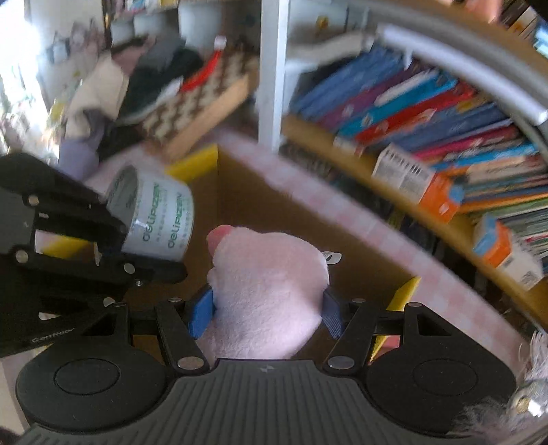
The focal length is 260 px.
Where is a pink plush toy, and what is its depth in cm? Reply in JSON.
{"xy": [270, 291], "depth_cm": 11.5}
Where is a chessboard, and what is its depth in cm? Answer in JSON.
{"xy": [198, 99], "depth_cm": 42.8}
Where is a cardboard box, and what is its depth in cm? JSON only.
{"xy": [246, 192], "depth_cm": 26.8}
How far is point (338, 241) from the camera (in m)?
0.206
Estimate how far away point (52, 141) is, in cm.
63.8
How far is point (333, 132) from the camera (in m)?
0.449
